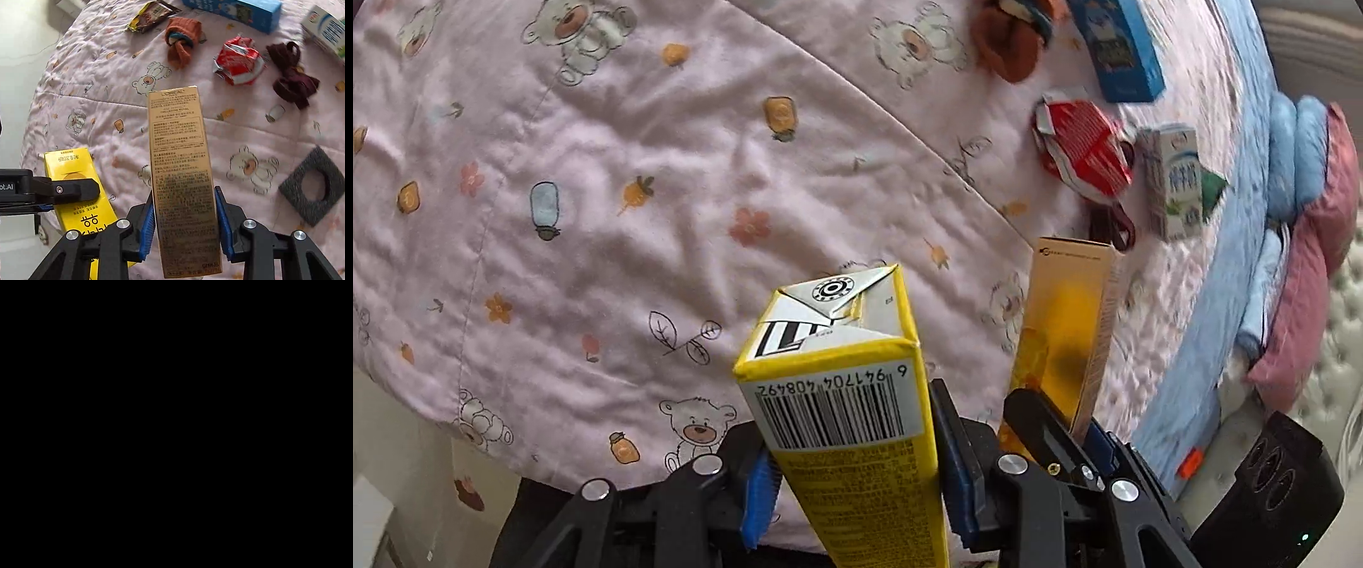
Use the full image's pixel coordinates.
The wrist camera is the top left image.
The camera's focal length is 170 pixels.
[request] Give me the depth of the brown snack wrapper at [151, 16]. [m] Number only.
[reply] 0.264
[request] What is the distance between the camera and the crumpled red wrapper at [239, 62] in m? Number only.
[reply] 0.150
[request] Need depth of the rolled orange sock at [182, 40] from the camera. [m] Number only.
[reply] 0.206
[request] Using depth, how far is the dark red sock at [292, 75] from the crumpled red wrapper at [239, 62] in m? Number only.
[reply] 0.075
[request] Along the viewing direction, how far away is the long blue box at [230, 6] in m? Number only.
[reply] 0.196
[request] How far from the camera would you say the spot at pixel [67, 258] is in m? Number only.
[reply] 0.047
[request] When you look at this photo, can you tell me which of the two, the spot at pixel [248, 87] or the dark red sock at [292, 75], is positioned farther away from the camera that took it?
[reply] spot at pixel [248, 87]
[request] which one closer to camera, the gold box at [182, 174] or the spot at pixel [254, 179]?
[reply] gold box at [182, 174]
